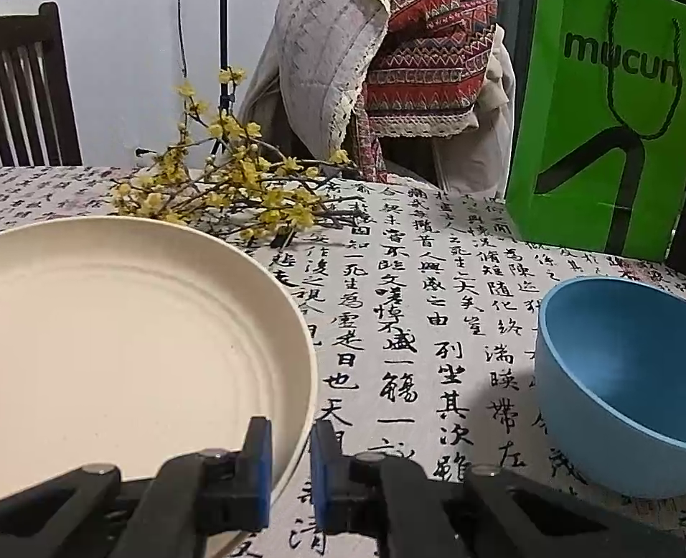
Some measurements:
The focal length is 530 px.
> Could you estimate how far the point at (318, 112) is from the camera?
~89.6 centimeters
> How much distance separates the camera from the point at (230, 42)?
~158.9 centimeters
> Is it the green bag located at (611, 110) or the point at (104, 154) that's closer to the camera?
The green bag located at (611, 110)
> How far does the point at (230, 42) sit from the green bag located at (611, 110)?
~143.8 centimeters
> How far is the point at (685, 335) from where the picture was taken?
~29.1 centimeters
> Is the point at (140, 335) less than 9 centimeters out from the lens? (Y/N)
N
